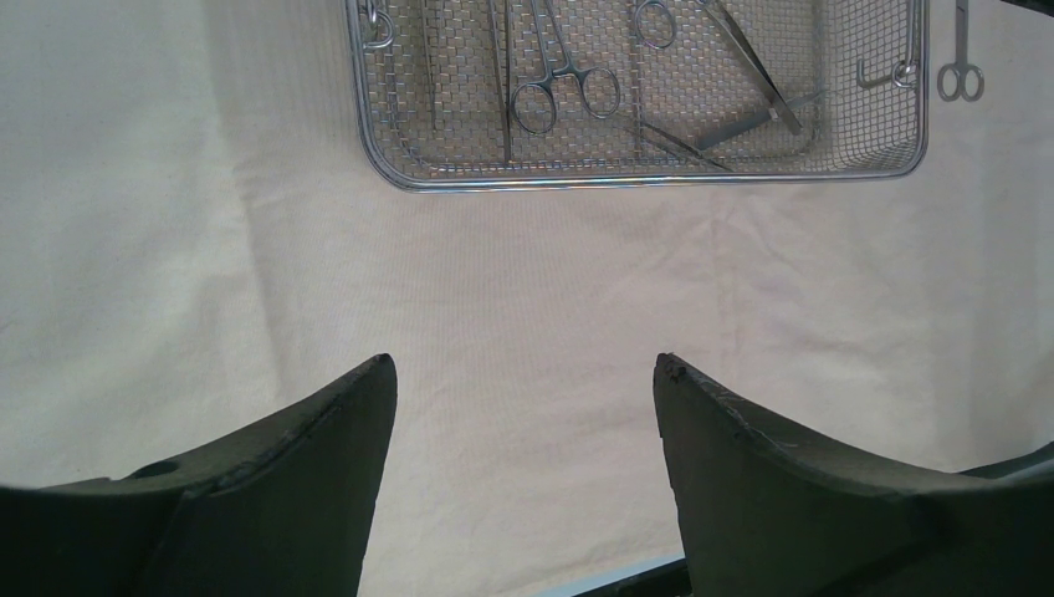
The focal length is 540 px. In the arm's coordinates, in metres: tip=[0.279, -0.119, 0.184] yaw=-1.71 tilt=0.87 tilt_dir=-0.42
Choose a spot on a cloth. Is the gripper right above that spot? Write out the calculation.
Cloth: pixel (221, 261)
Going straight down, the gripper lands at: (433, 316)
Gap right in the picture ≈ -0.110 m
Gap up in the picture ≈ 0.032 m
Picture right, in the arm's axes = (cos(yaw), sin(yaw)) = (cos(-1.71), sin(-1.71)) = (-0.139, -0.990)
Picture up, in the arm's axes = (-sin(yaw), cos(yaw)) = (0.990, -0.139)
Move = gap right × picture right + gap up × picture up = -0.110 × (-0.139, -0.990) + 0.032 × (0.990, -0.139) = (0.047, 0.104) m
New position = tip + move = (0.279, -0.119) + (0.047, 0.104) = (0.326, -0.015) m
Length of the move = √(0.047² + 0.104²) = 0.114 m
Lined up (within 0.02 m)? 0.114 ≥ 0.02, so no
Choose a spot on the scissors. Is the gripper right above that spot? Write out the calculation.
Scissors: pixel (568, 71)
Going straight down, the gripper lands at: (433, 316)
Gap right in the picture ≈ 0.082 m
Gap up in the picture ≈ 0.149 m
Picture right, in the arm's axes = (cos(yaw), sin(yaw)) = (cos(-1.71), sin(-1.71)) = (-0.139, -0.990)
Picture up, in the arm's axes = (-sin(yaw), cos(yaw)) = (0.990, -0.139)
Move = gap right × picture right + gap up × picture up = 0.082 × (-0.139, -0.990) + 0.149 × (0.990, -0.139) = (0.136, -0.102) m
New position = tip + move = (0.279, -0.119) + (0.136, -0.102) = (0.415, -0.221) m
Length of the move = √(0.136² + (-0.102)²) = 0.170 m
Lined up (within 0.02 m)? 0.170 ≥ 0.02, so no
